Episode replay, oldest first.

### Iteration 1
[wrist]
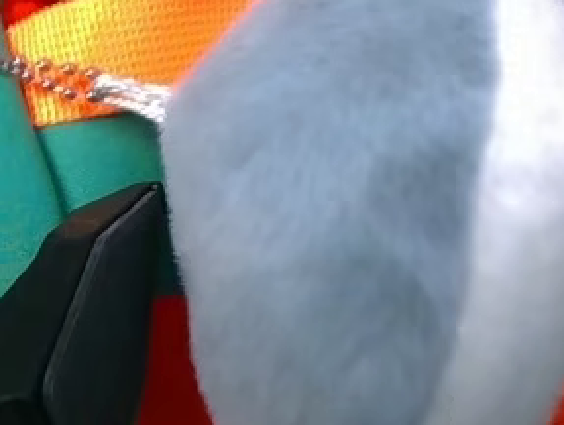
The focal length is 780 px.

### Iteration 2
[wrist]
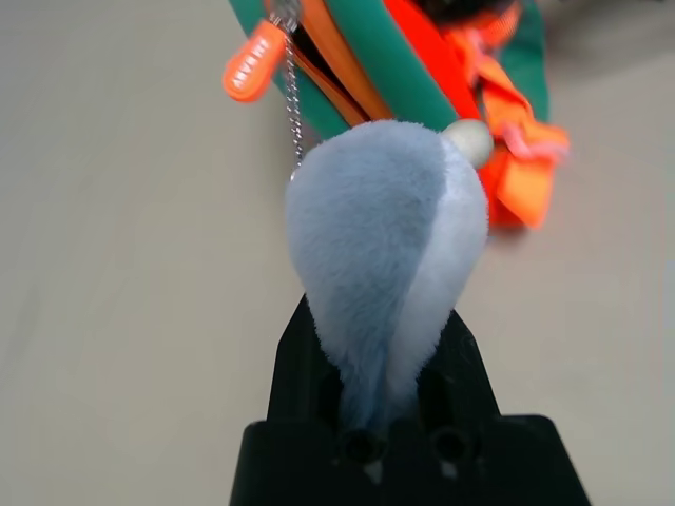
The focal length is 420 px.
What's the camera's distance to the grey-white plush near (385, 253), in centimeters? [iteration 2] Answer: The depth is 7.3 cm.
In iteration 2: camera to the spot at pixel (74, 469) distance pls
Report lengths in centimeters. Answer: Around 29.5 cm.
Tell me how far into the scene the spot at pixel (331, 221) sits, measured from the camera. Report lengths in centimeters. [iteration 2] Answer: Depth: 7.6 cm.
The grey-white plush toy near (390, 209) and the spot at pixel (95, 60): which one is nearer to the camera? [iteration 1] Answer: The grey-white plush toy near (390, 209), I think.
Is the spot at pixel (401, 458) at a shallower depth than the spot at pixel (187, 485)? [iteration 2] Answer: yes
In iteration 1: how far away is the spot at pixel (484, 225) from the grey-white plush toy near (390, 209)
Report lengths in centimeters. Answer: Roughly 1.1 cm.
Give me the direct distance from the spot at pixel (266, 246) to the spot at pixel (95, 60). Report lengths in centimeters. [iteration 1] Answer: I'd say 6.4 cm.
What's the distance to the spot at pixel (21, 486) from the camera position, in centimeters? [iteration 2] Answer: Its depth is about 30.0 cm.
